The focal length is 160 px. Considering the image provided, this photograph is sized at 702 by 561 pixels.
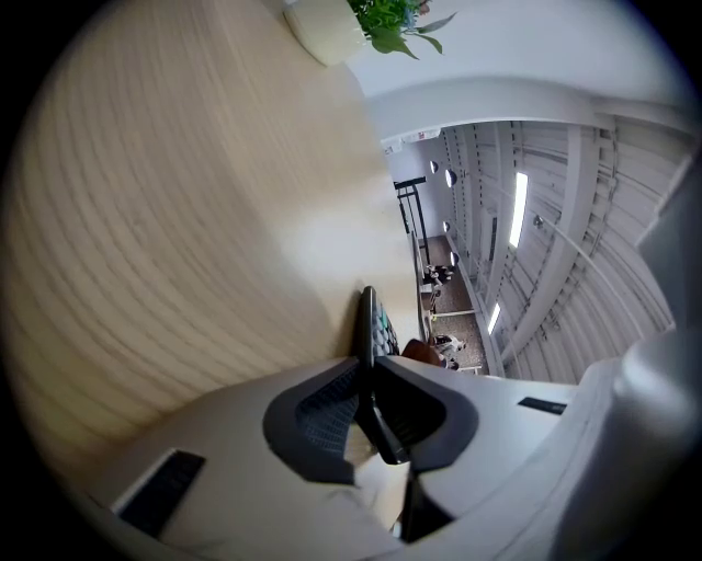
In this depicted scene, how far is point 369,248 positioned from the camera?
0.216 m

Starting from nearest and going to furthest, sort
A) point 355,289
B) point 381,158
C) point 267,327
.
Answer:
point 267,327
point 355,289
point 381,158

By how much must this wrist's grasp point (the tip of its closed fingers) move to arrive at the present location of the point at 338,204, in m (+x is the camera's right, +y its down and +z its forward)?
(-0.031, -0.121, 0.037)

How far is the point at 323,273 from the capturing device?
0.368 ft

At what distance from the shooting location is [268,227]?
0.238 ft

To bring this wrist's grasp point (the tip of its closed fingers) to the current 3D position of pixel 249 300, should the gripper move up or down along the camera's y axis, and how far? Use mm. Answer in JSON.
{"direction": "up", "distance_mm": 43}

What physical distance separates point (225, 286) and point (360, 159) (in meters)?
0.278

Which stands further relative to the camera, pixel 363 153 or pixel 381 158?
pixel 381 158

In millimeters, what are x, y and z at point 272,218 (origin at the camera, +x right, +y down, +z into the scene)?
(-46, -29, 76)

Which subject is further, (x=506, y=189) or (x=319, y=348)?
(x=506, y=189)

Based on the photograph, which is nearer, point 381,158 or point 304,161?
point 304,161

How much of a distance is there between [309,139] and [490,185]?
14.866 feet

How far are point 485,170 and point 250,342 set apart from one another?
485.7 cm

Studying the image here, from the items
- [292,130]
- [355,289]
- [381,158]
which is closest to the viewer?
[292,130]

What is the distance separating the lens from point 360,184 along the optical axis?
219 mm

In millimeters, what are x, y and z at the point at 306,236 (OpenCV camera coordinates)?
(-36, -25, 100)

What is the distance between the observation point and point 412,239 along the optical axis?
67.33 inches

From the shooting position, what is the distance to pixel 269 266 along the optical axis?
7.1 cm

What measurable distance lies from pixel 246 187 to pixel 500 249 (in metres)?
4.499

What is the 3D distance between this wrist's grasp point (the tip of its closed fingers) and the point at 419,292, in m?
1.163

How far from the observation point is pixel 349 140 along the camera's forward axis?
0.202 metres

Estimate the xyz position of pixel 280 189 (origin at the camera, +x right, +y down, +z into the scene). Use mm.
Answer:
(-47, -49, 81)

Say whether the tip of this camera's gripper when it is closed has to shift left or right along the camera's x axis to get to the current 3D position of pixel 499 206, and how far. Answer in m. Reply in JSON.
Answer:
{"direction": "right", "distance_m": 2.931}

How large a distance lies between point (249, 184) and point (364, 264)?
5.68 inches

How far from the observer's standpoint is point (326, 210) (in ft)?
0.412

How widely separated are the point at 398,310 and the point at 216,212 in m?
0.339

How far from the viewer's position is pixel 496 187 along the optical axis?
273.9 centimetres
